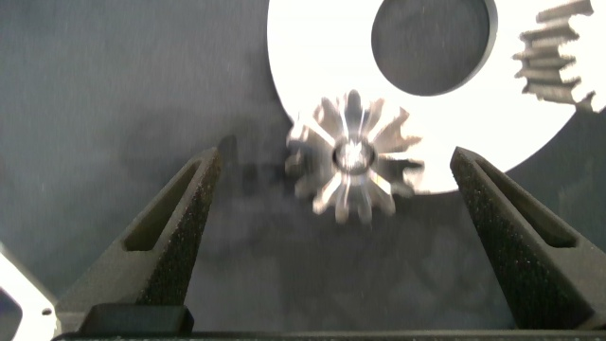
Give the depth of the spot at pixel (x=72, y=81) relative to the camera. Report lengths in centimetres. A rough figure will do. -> 15
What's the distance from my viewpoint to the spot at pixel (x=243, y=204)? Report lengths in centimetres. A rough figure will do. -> 16
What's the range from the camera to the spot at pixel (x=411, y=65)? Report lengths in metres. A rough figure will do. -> 0.13
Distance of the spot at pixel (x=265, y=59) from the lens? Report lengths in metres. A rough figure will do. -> 0.14
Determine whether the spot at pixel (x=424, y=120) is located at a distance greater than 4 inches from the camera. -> yes
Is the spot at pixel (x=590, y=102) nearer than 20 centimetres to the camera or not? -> yes
